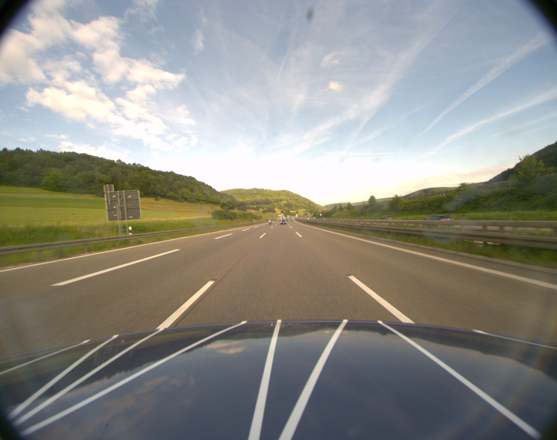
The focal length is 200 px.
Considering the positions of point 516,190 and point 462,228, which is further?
point 516,190

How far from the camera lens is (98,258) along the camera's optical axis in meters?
9.32

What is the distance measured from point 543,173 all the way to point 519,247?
50.0 meters

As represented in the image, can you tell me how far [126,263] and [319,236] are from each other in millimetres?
13471

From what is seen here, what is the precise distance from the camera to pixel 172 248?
12407mm

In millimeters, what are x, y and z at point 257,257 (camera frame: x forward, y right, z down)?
(8647, -997, 1539)

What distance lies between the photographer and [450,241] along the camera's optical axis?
8.19 metres

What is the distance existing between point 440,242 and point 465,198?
52.7 metres

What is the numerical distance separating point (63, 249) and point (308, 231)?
1984cm

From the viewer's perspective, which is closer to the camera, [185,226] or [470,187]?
[185,226]

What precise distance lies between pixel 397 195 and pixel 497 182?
90.6 ft

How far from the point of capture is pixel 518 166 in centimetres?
3661

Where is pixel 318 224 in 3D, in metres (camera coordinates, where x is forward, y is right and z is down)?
(37.52, 7.51, 0.38)

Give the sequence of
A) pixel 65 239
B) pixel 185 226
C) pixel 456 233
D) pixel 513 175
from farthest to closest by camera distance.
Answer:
1. pixel 513 175
2. pixel 185 226
3. pixel 65 239
4. pixel 456 233

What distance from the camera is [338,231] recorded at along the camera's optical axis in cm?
2184

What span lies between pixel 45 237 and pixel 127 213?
490 cm

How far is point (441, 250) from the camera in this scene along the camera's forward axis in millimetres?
8409

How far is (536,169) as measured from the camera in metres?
34.7

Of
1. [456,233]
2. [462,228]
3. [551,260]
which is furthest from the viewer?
[456,233]

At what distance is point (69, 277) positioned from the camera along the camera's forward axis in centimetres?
610

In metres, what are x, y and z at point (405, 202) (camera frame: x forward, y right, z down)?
(67.92, 43.73, -6.69)

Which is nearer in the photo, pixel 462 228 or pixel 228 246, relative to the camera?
pixel 462 228

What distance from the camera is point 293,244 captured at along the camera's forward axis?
40.8 ft
